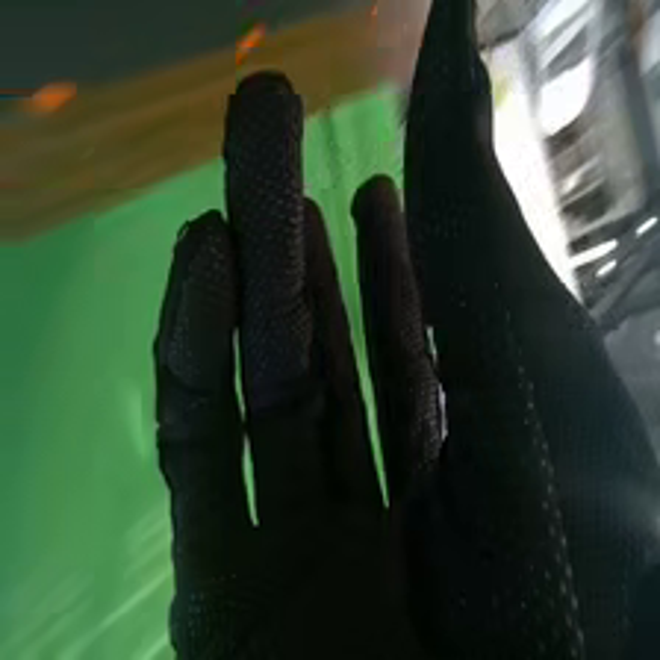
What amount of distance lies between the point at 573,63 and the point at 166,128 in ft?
7.947

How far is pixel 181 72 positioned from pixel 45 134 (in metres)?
0.100

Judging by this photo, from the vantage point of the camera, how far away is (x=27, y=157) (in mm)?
255

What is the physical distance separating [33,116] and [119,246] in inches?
5.55

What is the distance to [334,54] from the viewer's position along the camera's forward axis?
1.215 ft

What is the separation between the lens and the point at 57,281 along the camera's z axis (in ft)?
1.111

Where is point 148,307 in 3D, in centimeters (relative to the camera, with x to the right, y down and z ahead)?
(-21.2, -1.3, 38.1)

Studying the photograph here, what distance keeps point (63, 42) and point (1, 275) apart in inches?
7.81

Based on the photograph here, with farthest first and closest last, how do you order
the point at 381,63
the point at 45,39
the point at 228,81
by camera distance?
the point at 381,63 > the point at 228,81 > the point at 45,39

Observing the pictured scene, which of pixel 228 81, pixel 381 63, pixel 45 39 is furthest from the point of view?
pixel 381 63

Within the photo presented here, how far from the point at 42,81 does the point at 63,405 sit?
0.207 meters

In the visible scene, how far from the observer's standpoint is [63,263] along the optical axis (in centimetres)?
34.0

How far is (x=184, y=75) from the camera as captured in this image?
277 mm

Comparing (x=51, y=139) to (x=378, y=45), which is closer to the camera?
(x=51, y=139)

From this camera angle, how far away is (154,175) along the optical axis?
35.5cm

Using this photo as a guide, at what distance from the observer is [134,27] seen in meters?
0.225

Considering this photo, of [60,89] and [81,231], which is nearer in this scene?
[60,89]

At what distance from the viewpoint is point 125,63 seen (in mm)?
240

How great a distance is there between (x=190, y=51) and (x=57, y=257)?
0.203 meters

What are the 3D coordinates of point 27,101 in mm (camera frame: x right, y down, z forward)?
(-205, -85, 222)

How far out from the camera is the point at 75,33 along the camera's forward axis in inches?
8.16

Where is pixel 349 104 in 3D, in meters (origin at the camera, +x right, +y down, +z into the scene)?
(0.023, -0.182, 0.481)

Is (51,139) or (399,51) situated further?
(399,51)
